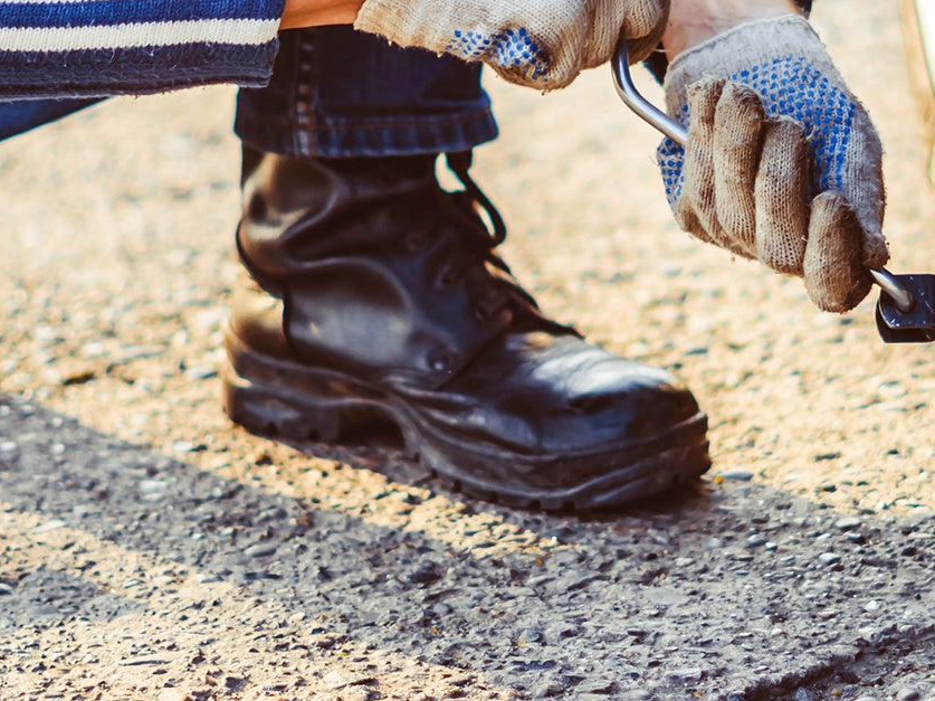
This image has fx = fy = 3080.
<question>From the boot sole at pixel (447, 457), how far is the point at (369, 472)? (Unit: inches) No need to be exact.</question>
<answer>Somewhere around 2 inches.</answer>
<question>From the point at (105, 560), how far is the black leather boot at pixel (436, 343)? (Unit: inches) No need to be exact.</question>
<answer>Somewhere around 8 inches.</answer>
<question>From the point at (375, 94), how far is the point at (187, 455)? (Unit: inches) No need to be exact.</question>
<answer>Somewhere around 9 inches.</answer>
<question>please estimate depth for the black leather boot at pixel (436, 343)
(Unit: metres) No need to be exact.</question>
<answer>1.61 metres, roughly.</answer>
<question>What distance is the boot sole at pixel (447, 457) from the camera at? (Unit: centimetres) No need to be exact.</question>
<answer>Roughly 159 centimetres from the viewpoint.</answer>
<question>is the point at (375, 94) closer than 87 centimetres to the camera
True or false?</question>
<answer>false</answer>
